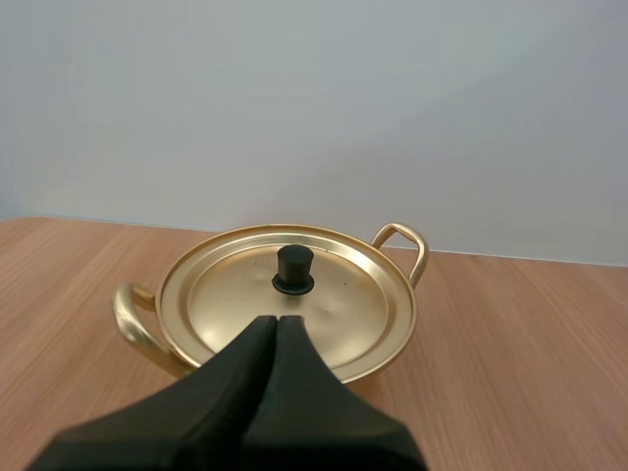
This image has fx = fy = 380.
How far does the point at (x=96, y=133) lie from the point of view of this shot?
15.2 inches
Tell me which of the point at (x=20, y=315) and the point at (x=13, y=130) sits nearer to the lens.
the point at (x=20, y=315)
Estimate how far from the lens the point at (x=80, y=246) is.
15.5 inches
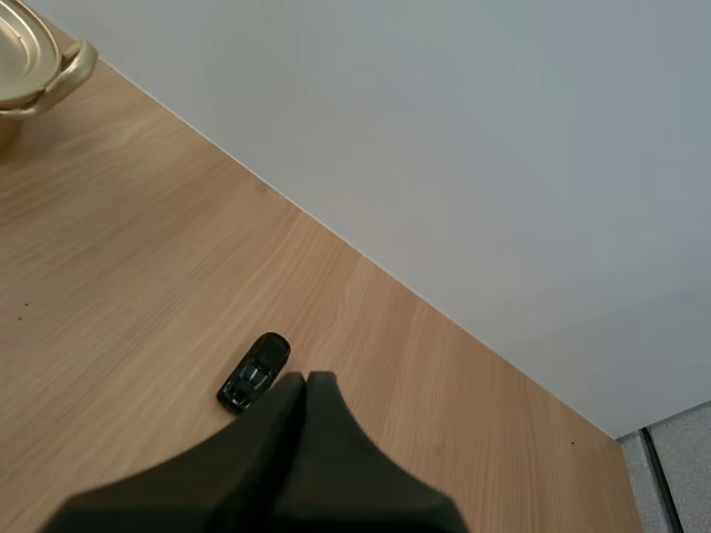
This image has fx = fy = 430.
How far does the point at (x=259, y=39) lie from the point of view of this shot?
15.0 inches
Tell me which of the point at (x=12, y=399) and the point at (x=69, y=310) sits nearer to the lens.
the point at (x=12, y=399)
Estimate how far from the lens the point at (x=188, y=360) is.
11.6 inches
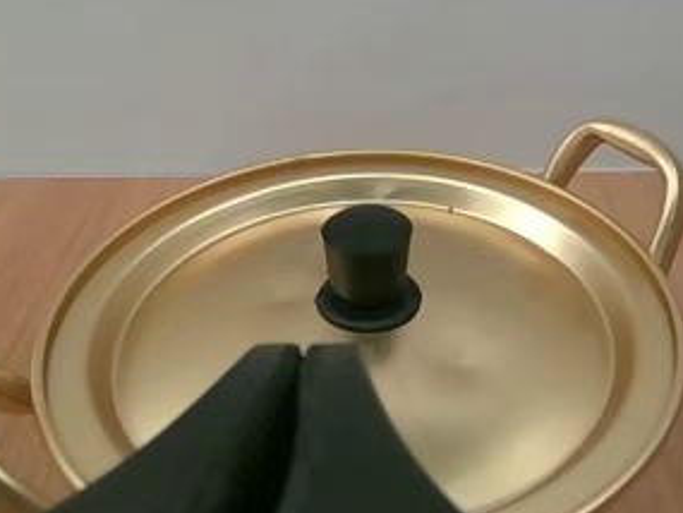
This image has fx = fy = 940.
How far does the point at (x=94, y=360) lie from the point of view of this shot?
9.4 inches
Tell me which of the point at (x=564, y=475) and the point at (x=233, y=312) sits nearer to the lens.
the point at (x=564, y=475)
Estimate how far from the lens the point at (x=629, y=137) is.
10.8 inches
